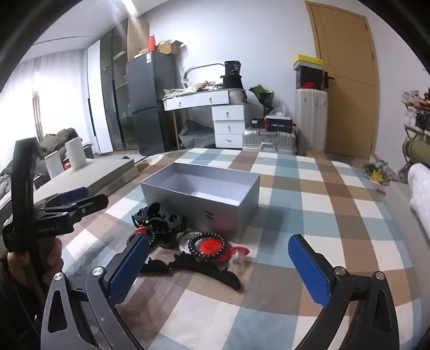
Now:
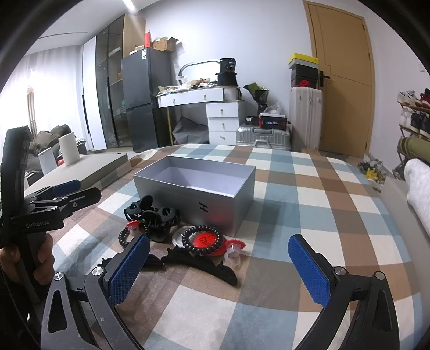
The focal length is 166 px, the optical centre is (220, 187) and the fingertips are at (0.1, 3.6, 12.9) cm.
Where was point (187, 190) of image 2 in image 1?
[193, 198]
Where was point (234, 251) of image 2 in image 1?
[238, 257]
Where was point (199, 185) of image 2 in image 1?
[205, 192]
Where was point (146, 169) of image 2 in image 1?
[153, 176]
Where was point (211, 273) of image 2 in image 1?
[215, 278]
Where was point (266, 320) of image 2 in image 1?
[266, 323]
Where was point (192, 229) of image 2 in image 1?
[198, 235]
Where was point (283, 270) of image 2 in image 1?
[285, 275]
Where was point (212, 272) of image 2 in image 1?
[217, 277]
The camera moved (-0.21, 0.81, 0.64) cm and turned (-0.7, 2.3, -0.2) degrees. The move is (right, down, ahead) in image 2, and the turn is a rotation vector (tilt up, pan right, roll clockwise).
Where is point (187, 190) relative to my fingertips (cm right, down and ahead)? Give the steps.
In image 1: (193, 198)
Lens distortion: small
With the camera's turn undone = (193, 198) rotated by (0.7, -2.3, 0.2) degrees = (186, 196)
Disparity in y = 196 − 190 = 6 px, too small to triangulate
Estimated depth ≈ 20.8 cm
Right of the camera = (x − centre x) × depth ÷ focal length = (187 − 220) × 20.8 ÷ 166 = -4.1 cm
Down from the camera = (y − centre y) × depth ÷ focal length = (190 − 187) × 20.8 ÷ 166 = 0.4 cm
Offset = (right, down, depth) − fingertips = (-4.1, 0.4, 20.8) − (0.1, 3.6, 12.9) = (-4.2, -3.2, 7.9) cm
Between the fingers? no
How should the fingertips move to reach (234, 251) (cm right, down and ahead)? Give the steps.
In image 1: (238, 257)
Lens distortion: small
With the camera's turn undone = (238, 257) rotated by (0.7, -2.3, 0.2) degrees = (231, 254)
Disparity in x = 231 − 234 = -3 px, too small to triangulate
Estimated depth ≈ 18.0 cm
Right of the camera ≈ 1.7 cm
Down from the camera ≈ 7.4 cm
Offset = (right, down, depth) − fingertips = (1.7, 7.4, 18.0) − (0.1, 3.6, 12.9) = (1.6, 3.8, 5.1) cm
Between the fingers? no
